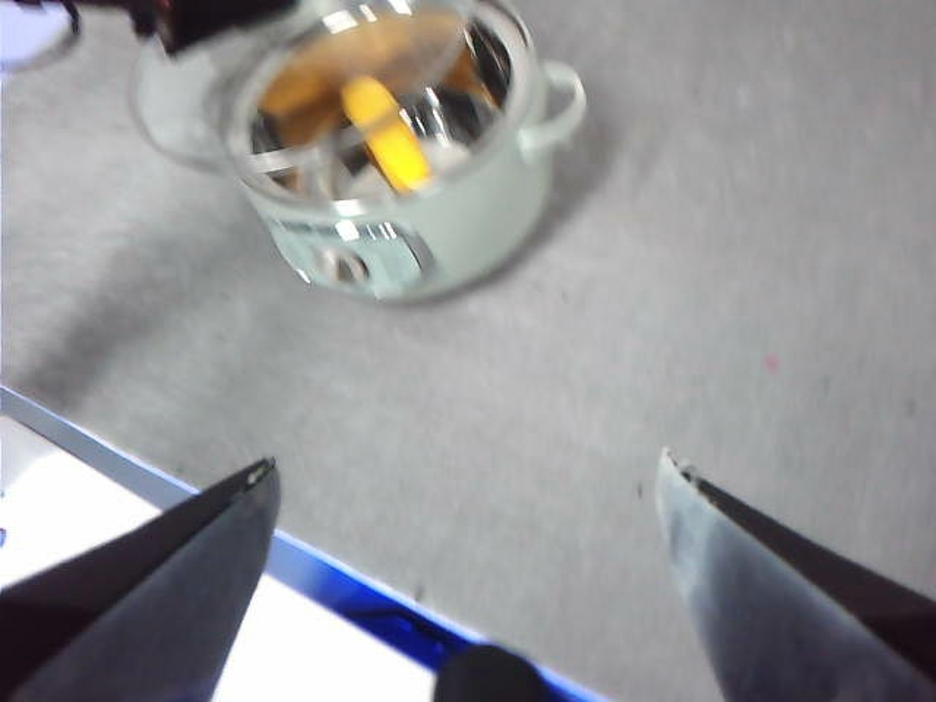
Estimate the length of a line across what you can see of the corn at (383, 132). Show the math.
Physical span ≈ 4.0 cm
Endpoints: (365, 144), (408, 119)
Span in pixels = √((408 − 365)² + (144 − 119)²) = 50 px
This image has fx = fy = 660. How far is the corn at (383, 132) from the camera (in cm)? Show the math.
Depth = focal length × physical span ÷ span in pixels = 660 × 4.0 ÷ 50 = 52.8 cm
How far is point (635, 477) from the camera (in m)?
0.448
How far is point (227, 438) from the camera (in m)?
0.516
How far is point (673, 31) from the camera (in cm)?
63.3
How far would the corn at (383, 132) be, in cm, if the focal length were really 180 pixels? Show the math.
Depth = focal length × physical span ÷ span in pixels = 180 × 4.0 ÷ 50 = 14.4 cm
